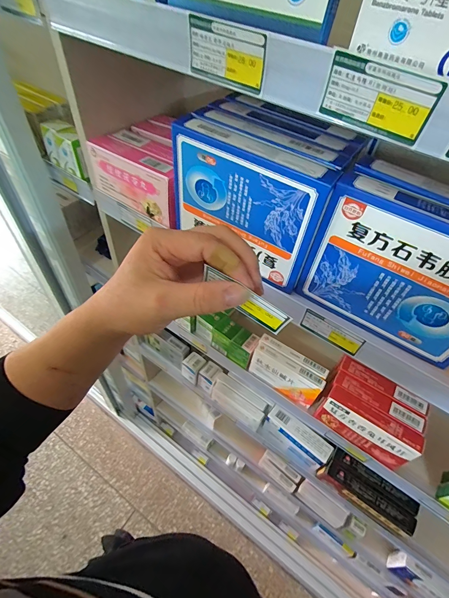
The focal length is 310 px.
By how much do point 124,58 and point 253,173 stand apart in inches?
11.15

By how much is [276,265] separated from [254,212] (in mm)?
67

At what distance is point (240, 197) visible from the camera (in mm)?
332

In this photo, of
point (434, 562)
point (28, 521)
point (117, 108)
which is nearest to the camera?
point (117, 108)

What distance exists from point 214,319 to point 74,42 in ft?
1.36

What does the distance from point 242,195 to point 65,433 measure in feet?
4.70

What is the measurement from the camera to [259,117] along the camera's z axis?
1.154ft

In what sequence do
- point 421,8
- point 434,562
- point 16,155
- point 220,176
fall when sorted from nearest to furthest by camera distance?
1. point 421,8
2. point 220,176
3. point 16,155
4. point 434,562

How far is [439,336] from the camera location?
12.00 inches

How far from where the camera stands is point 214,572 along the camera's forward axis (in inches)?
14.10

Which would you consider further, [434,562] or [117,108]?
[434,562]

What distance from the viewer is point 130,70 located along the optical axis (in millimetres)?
436

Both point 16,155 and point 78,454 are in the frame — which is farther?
point 78,454

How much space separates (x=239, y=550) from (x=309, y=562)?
0.26 meters

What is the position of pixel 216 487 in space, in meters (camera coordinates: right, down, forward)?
(-0.032, 0.781, 1.298)

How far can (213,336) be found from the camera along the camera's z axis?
1.824 ft

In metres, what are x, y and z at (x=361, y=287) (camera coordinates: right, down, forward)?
(0.141, -0.011, 0.322)

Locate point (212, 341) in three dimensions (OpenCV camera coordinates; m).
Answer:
(-0.022, 0.076, 0.562)

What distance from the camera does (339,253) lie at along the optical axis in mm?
314

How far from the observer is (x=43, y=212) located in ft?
1.89

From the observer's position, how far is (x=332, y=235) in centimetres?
30.5

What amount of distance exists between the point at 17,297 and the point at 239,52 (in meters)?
1.93

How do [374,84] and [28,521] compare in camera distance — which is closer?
[374,84]
